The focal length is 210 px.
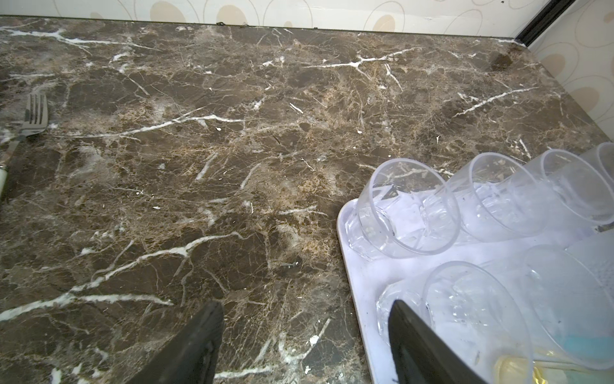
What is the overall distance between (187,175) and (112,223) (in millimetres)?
86

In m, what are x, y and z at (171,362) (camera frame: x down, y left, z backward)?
(0.046, 0.039, -0.062)

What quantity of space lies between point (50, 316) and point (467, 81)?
0.684 m

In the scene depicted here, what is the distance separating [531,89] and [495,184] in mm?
403

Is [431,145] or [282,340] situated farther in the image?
[431,145]

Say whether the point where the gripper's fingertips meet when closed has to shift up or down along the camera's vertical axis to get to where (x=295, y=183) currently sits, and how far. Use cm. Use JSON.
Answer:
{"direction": "up", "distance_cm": 6.1}

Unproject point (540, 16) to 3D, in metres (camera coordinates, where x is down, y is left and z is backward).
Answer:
(-0.416, -0.598, -0.546)

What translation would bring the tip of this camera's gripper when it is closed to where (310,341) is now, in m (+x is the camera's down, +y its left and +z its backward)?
(0.087, -0.006, -0.118)

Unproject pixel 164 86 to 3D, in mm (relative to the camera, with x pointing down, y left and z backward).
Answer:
(-142, 203, -311)

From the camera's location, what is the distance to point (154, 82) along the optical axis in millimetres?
312

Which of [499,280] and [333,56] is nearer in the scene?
[499,280]

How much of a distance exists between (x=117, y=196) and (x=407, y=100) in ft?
1.460

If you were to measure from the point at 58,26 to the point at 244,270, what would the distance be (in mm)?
451

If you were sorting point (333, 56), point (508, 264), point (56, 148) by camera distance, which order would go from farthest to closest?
point (333, 56)
point (508, 264)
point (56, 148)

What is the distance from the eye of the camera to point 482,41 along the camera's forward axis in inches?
20.42

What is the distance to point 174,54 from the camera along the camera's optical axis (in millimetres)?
341

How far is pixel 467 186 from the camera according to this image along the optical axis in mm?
208

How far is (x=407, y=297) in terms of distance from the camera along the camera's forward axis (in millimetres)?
239

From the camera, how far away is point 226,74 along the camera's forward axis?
340 millimetres

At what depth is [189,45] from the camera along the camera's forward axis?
0.354m

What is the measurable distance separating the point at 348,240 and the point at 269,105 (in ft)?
0.721

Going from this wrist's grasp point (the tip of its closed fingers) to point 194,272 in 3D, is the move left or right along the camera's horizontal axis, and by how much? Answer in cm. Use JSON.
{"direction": "left", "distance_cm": 11.2}

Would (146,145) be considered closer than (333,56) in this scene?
Yes

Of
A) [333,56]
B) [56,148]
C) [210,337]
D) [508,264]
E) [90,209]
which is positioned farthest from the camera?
[333,56]

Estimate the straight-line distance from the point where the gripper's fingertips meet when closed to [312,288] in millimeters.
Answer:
146

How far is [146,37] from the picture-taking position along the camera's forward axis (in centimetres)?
34.6

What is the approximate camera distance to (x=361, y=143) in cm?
32.7
